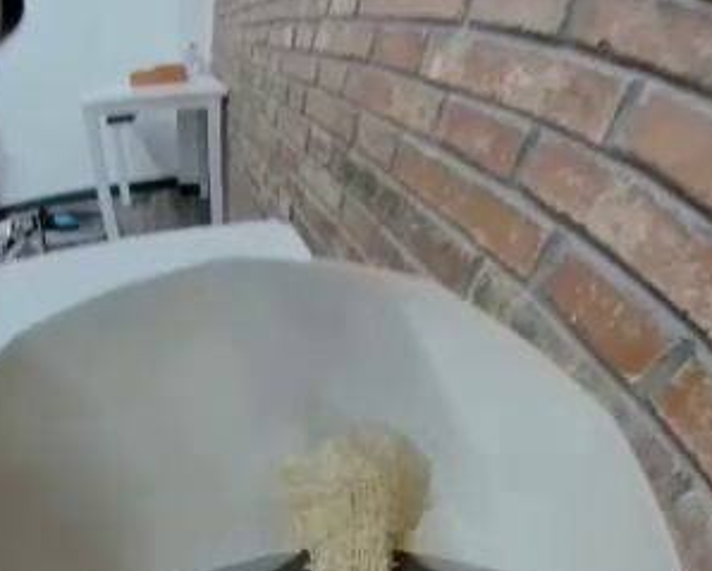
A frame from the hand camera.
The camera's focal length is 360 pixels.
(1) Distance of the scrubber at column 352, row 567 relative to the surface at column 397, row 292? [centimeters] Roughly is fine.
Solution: 16 centimeters.
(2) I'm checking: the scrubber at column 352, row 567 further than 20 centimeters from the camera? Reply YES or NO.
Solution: NO.
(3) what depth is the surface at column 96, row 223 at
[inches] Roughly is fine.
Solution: 72 inches.
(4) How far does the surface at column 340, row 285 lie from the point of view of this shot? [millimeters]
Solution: 217 millimeters.
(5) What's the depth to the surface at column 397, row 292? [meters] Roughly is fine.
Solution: 0.22 meters.
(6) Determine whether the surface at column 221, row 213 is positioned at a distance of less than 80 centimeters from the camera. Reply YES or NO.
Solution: NO.
